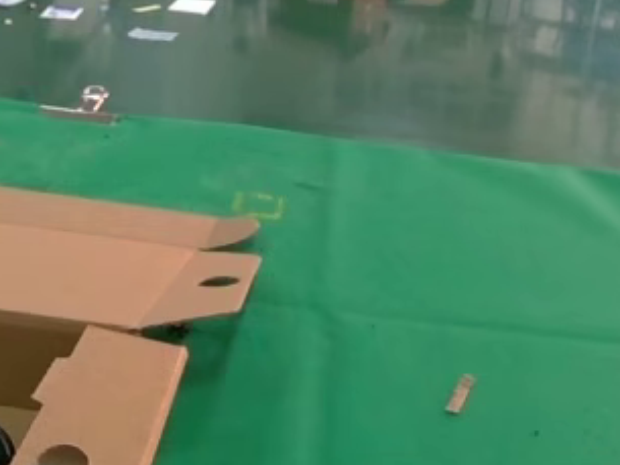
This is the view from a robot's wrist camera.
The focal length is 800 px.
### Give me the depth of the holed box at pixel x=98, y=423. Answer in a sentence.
The depth of the holed box at pixel x=98, y=423 is 1.1 feet.

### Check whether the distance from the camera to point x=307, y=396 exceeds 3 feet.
no

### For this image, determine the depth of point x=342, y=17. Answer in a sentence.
Point x=342, y=17 sits 12.7 feet from the camera.

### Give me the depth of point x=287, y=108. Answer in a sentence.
Measured from the camera, point x=287, y=108 is 9.7 feet away.

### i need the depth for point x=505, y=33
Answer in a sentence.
The estimated depth of point x=505, y=33 from the camera is 12.8 feet.

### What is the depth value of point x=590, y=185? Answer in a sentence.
From the lens, point x=590, y=185 is about 2.3 feet away.

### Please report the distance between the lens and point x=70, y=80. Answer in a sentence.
Looking through the camera, point x=70, y=80 is about 9.8 feet away.

